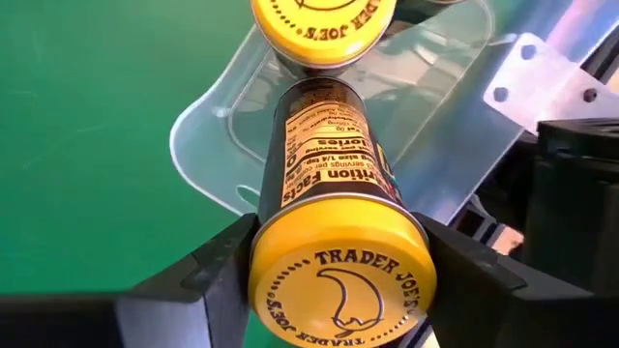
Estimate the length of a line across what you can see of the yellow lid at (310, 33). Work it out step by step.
Real size: about 3.8 cm
Edge pixels: (264, 33), (381, 33)
Size in the image = 381 - 264 = 117 px
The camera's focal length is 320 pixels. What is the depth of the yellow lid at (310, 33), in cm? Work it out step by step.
Depth = focal length * real size / size in the image = 320 * 3.8 / 117 = 10.4 cm
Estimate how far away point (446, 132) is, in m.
0.22
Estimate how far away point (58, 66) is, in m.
0.20
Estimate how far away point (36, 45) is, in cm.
19.9
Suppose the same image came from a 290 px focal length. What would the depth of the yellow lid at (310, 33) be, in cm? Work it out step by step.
Depth = focal length * real size / size in the image = 290 * 3.8 / 117 = 9.4 cm
